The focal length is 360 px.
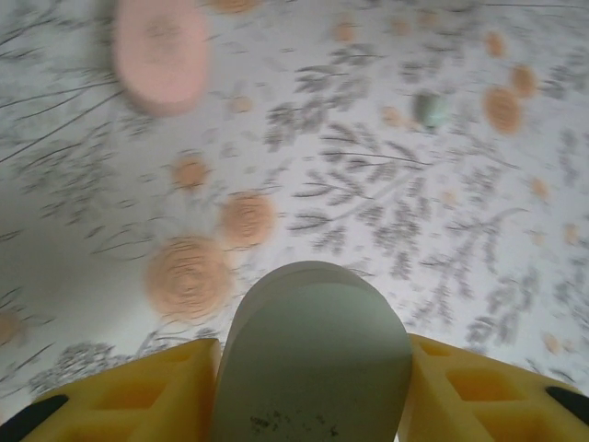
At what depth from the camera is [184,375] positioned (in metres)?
0.069

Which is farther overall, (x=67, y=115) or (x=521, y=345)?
(x=521, y=345)

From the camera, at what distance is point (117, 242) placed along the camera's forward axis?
16.7cm

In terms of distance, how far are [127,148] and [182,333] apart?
9.4 centimetres

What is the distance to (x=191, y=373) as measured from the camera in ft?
0.230

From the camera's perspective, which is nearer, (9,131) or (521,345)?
(9,131)

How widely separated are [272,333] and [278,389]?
0.45 inches

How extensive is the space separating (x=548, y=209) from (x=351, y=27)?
0.206 meters

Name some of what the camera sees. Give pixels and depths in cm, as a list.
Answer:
- blurred pink oval case [161, 51]: 16.1 cm
- grey oval case [313, 350]: 7.1 cm
- tiny pale earbud [430, 110]: 23.6 cm

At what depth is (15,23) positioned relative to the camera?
16.5cm

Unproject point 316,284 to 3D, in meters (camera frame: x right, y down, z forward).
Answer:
(0.004, 0.012, 0.070)

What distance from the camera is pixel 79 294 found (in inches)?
6.26

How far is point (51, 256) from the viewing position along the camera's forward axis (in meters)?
0.157

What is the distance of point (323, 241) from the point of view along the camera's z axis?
0.674 ft

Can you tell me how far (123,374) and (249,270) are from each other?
0.119 metres

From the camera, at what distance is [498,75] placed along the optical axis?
0.918 feet

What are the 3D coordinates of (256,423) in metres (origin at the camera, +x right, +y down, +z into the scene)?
(-0.008, 0.040, 0.071)

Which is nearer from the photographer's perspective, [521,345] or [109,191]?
[109,191]
